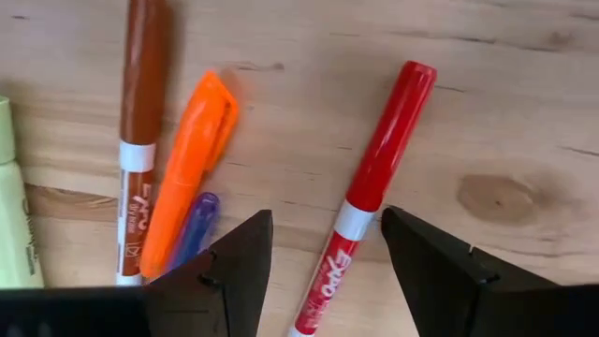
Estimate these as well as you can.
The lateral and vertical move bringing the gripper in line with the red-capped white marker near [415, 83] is 2.0 centimeters right and 4.9 centimeters up.
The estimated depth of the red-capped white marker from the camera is 8.1 centimeters.
